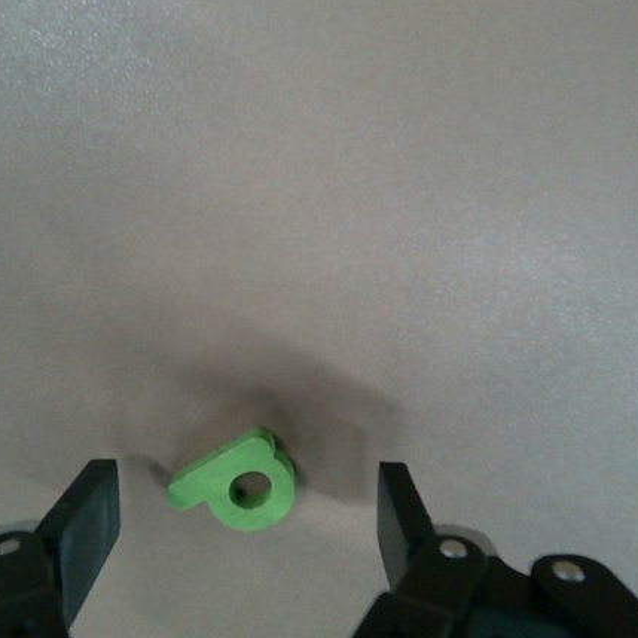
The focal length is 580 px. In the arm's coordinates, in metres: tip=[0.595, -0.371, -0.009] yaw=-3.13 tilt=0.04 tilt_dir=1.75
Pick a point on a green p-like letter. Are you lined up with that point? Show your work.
Green p-like letter: pixel (210, 481)
Spot straight below the gripper: (246, 505)
Offset right in the image ≈ -0.009 m
Offset up in the image ≈ 0.013 m
Image right, in the arm's axes = (cos(yaw), sin(yaw)) = (cos(-3.13), sin(-3.13)) = (-1.000, -0.012)
Image up, in the arm's axes = (-sin(yaw), cos(yaw)) = (0.012, -1.000)
Move = offset right × image right + offset up × image up = -0.009 × (-1.000, -0.012) + 0.013 × (0.012, -1.000) = (0.009, -0.013) m
Goal = tip + move = (0.595, -0.371) + (0.009, -0.013) = (0.604, -0.384) m
Length of the move = √(0.009² + (-0.013)²) = 0.016 m
Lined up (within 0.02 m)? 0.016 < 0.02, so yes
